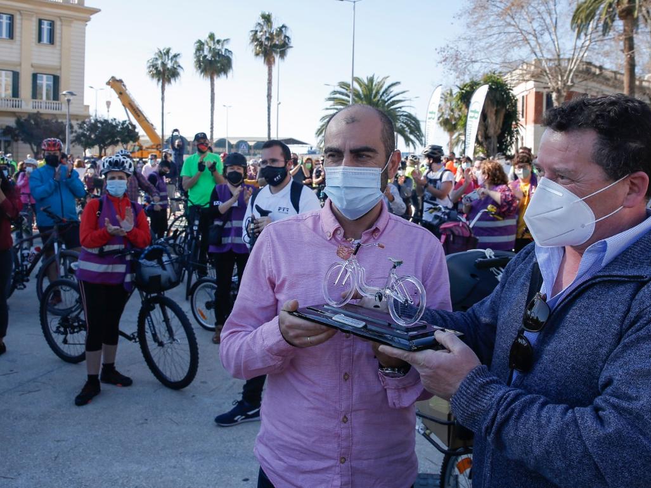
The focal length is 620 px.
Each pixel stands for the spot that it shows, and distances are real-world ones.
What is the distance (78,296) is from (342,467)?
4852 mm

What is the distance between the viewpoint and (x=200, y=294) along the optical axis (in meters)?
7.42

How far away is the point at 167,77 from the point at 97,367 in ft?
185

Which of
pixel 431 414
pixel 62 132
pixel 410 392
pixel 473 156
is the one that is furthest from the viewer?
pixel 62 132

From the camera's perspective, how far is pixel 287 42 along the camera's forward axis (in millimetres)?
45515

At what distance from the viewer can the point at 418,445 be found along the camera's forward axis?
459 centimetres

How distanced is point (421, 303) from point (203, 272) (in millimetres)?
6822

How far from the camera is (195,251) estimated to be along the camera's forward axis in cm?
901

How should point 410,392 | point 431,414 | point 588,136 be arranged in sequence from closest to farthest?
point 588,136
point 410,392
point 431,414

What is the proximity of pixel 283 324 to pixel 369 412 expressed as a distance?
45cm

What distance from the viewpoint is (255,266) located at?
2180 millimetres

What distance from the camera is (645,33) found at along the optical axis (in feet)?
74.5

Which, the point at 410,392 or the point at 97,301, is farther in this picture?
the point at 97,301

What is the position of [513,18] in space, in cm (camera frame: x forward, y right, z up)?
(2495, 758, 910)

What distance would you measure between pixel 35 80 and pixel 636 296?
54.9m

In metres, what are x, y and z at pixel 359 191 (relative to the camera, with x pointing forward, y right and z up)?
(2.29, 0.12, 0.19)

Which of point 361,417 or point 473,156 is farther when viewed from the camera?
point 473,156

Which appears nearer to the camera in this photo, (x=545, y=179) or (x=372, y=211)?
(x=545, y=179)

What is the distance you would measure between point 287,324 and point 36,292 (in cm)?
816

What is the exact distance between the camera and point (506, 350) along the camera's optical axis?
1.73 meters

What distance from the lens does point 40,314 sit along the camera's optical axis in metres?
6.25

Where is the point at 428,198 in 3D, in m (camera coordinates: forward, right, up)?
(10.28, 1.71, 0.75)

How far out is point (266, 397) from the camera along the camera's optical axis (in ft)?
7.44
